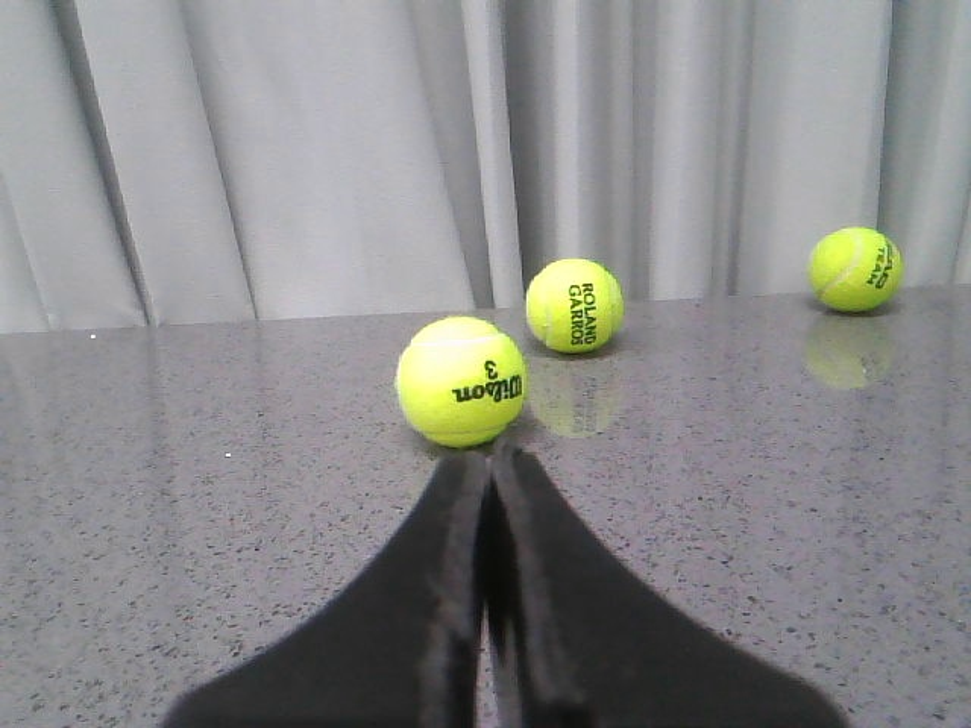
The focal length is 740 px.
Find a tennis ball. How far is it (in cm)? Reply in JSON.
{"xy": [460, 379], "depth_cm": 36.6}
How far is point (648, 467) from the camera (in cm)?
36.6
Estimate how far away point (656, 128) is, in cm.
62.9
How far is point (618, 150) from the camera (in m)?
0.645
